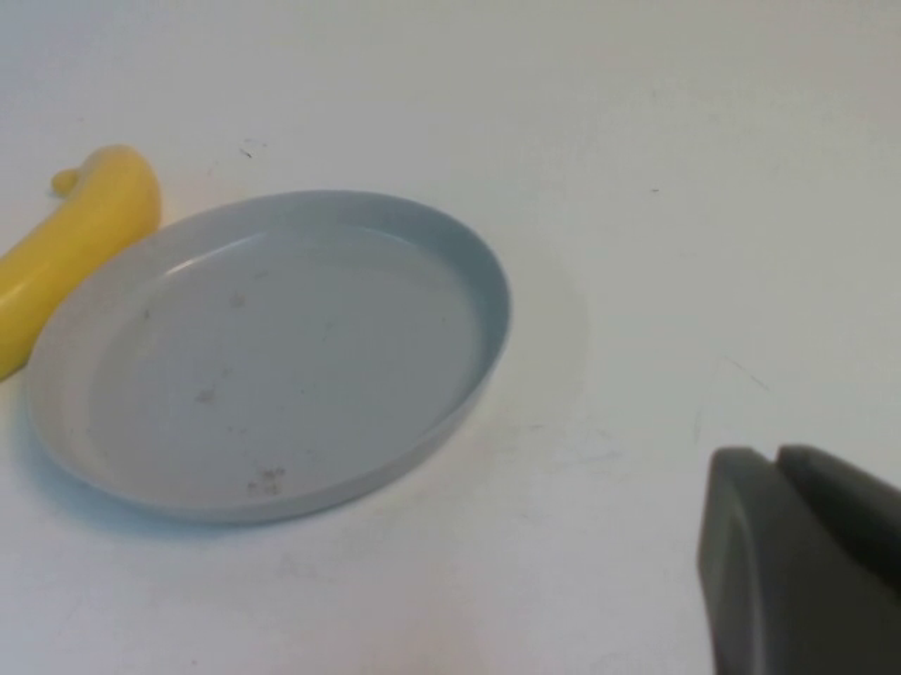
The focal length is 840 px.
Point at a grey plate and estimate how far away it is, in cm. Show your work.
Location: (280, 364)
Endpoints: (32, 425), (508, 292)
Apparent span = √((508 - 32)² + (425 - 292)²) = 494 px
Physical span ≈ 18.5 cm
Depth = focal length × physical span / apparent span = 840 × 18.5 / 494 = 31.5 cm
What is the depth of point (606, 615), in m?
0.248
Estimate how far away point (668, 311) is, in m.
0.344
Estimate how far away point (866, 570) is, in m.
0.084
